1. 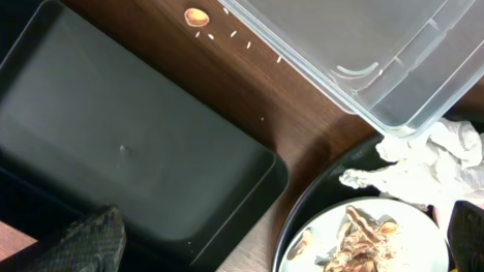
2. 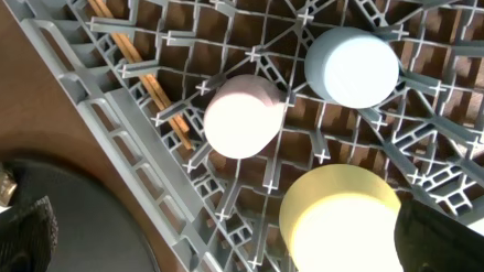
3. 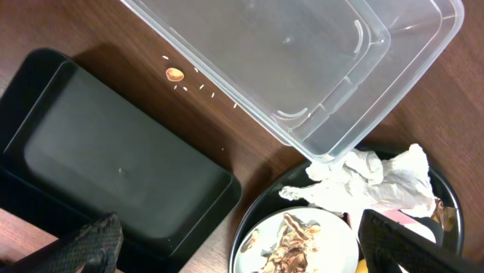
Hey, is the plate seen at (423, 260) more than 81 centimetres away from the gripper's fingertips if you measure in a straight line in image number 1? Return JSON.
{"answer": false}
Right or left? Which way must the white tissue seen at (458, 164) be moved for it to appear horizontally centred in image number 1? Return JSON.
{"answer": "left"}
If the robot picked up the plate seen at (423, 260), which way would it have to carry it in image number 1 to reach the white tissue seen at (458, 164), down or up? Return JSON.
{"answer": "up"}
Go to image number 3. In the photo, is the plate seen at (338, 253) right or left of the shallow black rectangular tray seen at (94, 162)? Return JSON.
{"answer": "right"}
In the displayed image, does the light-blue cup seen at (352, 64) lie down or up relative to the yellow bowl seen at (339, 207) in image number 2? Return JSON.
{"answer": "up"}
